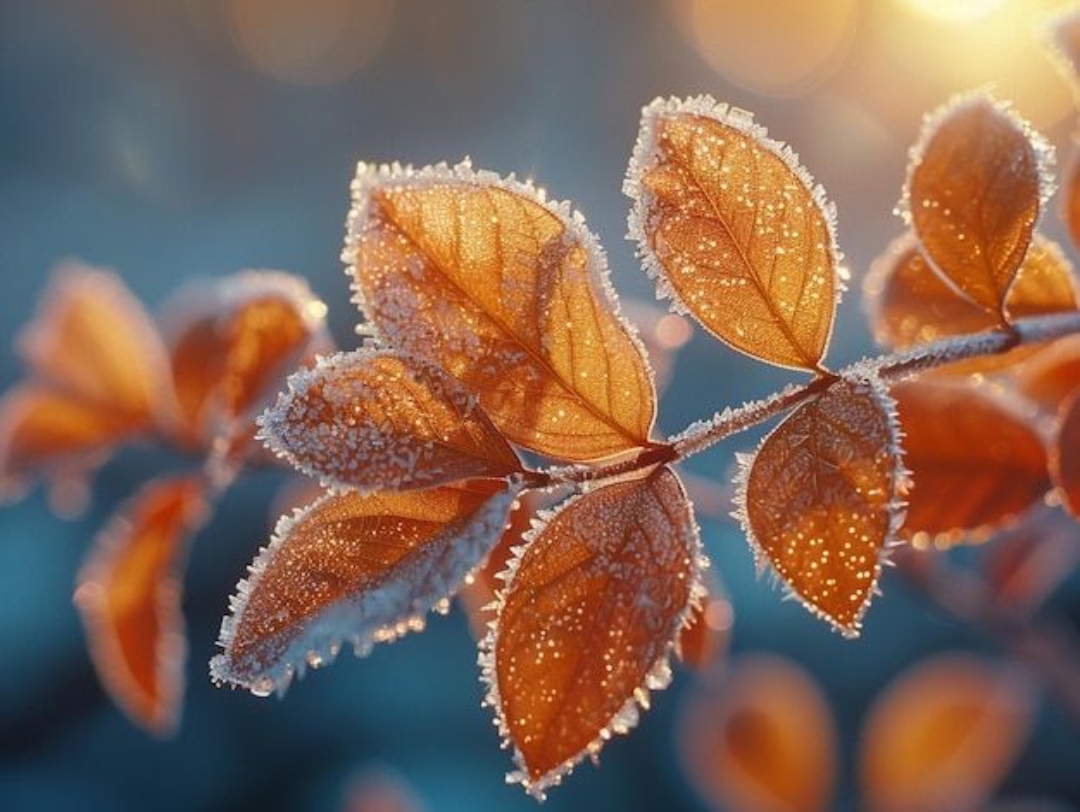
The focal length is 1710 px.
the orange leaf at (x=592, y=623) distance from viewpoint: 0.144m
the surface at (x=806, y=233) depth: 0.151m
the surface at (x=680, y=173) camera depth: 0.149m
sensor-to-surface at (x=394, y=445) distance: 0.144m
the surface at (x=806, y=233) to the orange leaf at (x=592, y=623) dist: 0.039m
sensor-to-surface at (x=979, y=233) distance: 0.164m
